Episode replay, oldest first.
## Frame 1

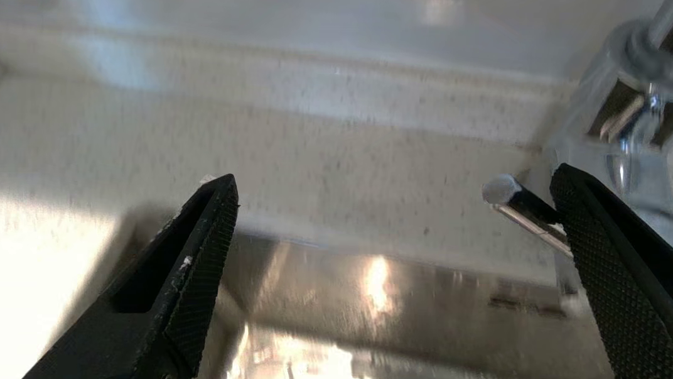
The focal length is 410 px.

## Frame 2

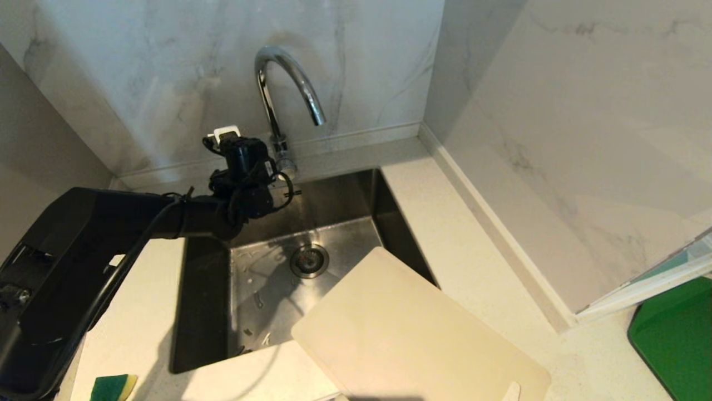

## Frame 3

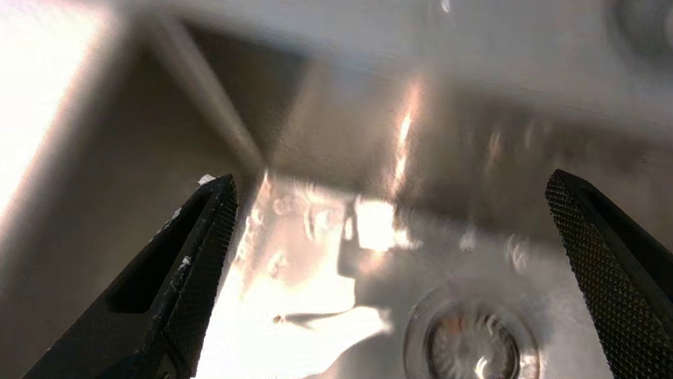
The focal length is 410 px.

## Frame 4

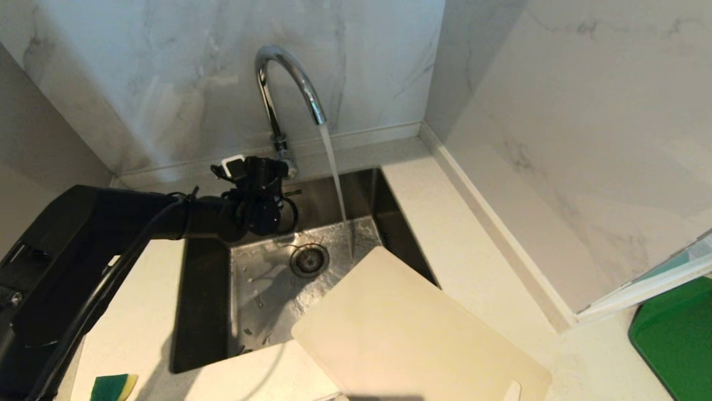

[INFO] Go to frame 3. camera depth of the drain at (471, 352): 0.371 meters
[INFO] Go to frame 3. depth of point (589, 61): 0.222 meters
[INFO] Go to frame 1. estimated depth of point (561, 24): 0.225 meters
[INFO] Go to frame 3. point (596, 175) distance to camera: 0.248 meters
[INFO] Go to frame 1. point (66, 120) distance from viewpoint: 0.315 meters
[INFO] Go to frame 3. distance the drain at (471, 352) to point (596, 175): 0.207 meters
